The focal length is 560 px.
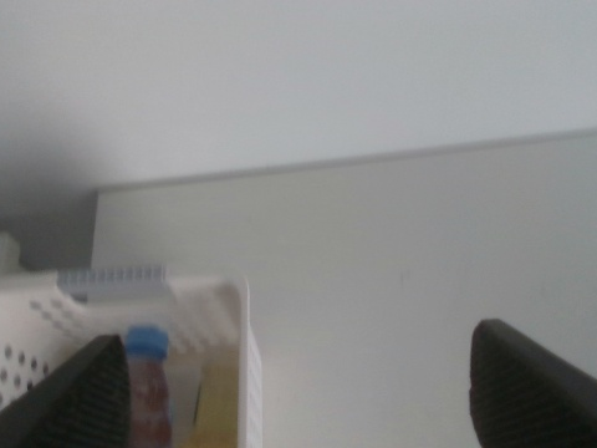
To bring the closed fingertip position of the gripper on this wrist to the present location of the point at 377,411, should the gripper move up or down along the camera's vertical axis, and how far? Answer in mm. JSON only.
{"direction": "down", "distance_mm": 117}

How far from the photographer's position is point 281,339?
1.568 feet

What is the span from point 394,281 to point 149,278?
22.4cm

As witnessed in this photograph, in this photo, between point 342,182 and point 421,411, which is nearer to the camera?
point 421,411

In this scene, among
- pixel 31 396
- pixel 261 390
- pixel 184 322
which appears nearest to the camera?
pixel 31 396

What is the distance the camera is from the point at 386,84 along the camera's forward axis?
0.455 metres

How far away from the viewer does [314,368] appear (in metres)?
0.462

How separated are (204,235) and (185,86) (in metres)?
0.150

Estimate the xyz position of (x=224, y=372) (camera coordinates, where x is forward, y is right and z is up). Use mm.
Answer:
(422, -56, -112)

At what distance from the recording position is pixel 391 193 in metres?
0.527

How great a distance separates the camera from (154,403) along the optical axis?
1.259ft

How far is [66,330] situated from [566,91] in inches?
17.48

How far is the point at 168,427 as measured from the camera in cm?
38.7

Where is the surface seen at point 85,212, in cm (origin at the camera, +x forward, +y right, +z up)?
(59.4, -22.5, 1.2)

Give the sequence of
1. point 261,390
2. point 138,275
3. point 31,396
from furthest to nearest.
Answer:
point 261,390, point 138,275, point 31,396

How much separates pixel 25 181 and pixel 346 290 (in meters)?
0.326

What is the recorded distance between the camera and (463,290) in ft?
1.561

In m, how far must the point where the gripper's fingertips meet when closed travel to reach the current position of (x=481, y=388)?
0.034

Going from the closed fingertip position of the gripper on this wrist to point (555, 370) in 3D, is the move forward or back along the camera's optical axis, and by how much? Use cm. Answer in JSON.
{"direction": "back", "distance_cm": 2.6}

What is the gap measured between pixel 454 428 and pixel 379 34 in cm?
29.8

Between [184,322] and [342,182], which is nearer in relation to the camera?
[184,322]

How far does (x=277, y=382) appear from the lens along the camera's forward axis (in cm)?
46.1

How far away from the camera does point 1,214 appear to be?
0.596m

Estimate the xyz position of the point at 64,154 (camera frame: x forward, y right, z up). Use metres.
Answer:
(0.513, -0.213, 0.063)

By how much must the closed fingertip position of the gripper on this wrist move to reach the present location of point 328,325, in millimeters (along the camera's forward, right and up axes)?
(359, 23, -57)

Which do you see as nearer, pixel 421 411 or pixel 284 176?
pixel 421 411

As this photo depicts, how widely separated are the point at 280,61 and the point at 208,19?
64 mm
